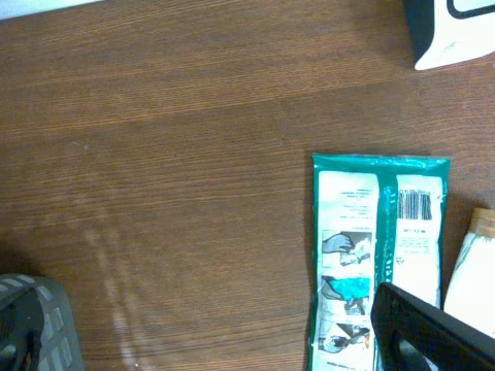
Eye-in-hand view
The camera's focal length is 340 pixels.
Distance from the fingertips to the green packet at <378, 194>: 0.308 metres.
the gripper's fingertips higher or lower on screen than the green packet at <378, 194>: Lower.
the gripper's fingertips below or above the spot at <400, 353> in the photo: Above.
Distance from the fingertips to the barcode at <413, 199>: 0.328 metres.
